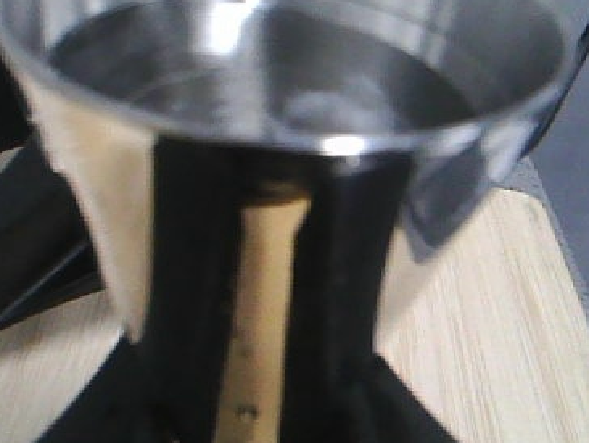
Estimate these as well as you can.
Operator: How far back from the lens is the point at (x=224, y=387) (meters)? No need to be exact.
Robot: 0.08m.
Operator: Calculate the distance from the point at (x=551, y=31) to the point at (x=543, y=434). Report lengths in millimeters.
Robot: 161mm.
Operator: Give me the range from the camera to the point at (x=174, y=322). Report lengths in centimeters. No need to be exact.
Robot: 7cm.
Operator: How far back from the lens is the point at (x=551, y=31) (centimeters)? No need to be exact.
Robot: 9cm.
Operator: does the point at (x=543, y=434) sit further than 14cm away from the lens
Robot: Yes.
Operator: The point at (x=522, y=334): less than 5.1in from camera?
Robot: No.
